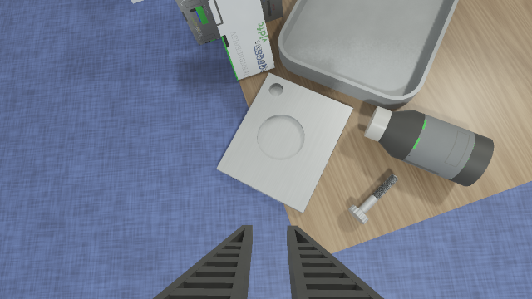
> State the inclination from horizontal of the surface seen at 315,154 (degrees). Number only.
0
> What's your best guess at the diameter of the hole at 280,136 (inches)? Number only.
2
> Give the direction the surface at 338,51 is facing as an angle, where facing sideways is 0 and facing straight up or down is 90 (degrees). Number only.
90
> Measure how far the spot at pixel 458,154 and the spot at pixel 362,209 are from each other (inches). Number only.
4
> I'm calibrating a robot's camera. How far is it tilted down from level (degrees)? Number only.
74
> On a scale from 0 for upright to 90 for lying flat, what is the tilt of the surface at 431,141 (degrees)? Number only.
73
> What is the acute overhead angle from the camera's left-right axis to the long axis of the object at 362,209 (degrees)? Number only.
43
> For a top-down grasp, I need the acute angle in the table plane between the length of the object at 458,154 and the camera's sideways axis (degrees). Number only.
25
